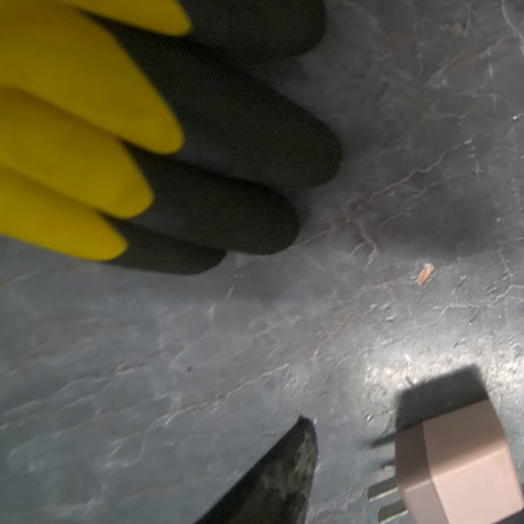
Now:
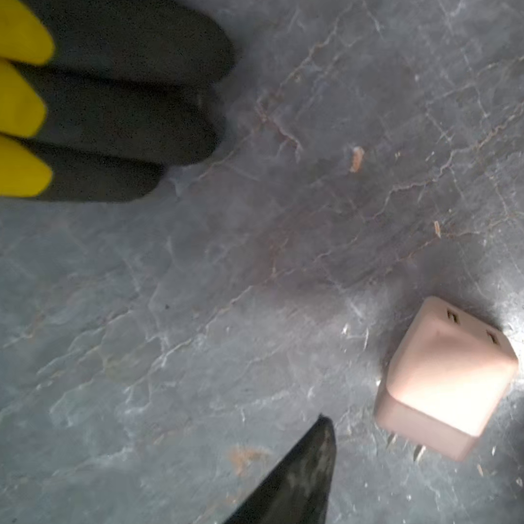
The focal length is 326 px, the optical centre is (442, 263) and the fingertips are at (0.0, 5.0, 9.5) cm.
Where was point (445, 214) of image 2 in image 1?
[490, 335]
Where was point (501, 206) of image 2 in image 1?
out of view
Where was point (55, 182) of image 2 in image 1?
[125, 252]
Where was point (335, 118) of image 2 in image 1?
[416, 234]
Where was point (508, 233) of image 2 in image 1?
out of view
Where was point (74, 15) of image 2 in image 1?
[212, 121]
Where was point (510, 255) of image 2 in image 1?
out of view
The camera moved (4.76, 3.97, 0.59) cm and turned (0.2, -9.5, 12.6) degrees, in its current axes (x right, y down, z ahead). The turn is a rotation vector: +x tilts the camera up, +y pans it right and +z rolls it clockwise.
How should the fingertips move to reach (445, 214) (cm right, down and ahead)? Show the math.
In image 1: (490, 335)
Lens distortion: small
Corrected for the turn = (490, 335) rotated by (-0.2, 9.5, -12.6) degrees = (562, 320)
Shift in x = 562 - 445 = 117 px
Pixels from centre = 562 - 442 = 120 px
Depth = (focal length * move right - pixels from centre * move ahead) / shift = (326 * 4.76 - 120 * 0.59) / 117 = (1551.76 - 70.8) / 117 = 1480.96 / 117 = 12.7 cm
Right of the camera = (x - centre x) * depth / focal length = (445 - 442) * 12.7 / 326 = 0.1 cm
Down from the camera = (y - centre y) * depth / focal length = (214 - 263) * 12.7 / 326 = -1.9 cm
From the fingertips = (right, down, depth) - fingertips = (0.1, -1.9, 12.7) - (0.0, 5.0, 9.5) = (0.1, -6.9, 3.2) cm
Between the fingers? no
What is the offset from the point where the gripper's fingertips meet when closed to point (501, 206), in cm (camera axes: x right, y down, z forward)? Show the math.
In image 1: out of view, so can't triangulate
Depth: about 12.8 cm
Right of the camera = (x - centre x) * depth / focal length = (501 - 442) * 12.8 / 326 = 2.3 cm
Down from the camera = (y - centre y) * depth / focal length = (206 - 263) * 12.8 / 326 = -2.2 cm
From the fingertips = (right, down, depth) - fingertips = (2.3, -2.2, 12.8) - (0.0, 5.0, 9.5) = (2.3, -7.2, 3.3) cm
Between the fingers? no
